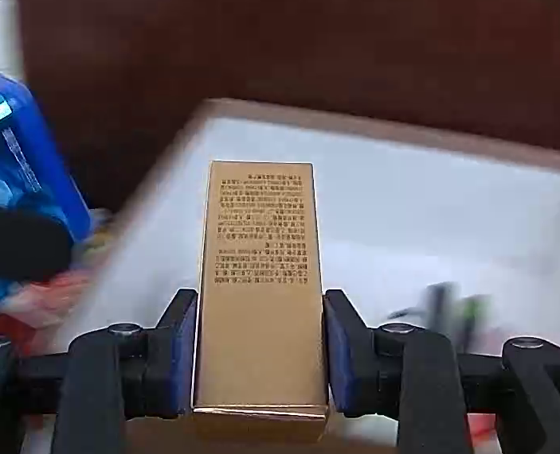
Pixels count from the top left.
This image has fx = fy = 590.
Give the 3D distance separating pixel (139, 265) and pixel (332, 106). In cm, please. ~16.2 cm
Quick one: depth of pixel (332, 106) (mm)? ~386 mm
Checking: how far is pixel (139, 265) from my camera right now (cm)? ~34.5 cm
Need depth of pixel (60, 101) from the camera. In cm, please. ~42.3 cm
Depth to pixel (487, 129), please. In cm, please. ~37.3 cm
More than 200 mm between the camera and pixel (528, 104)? yes
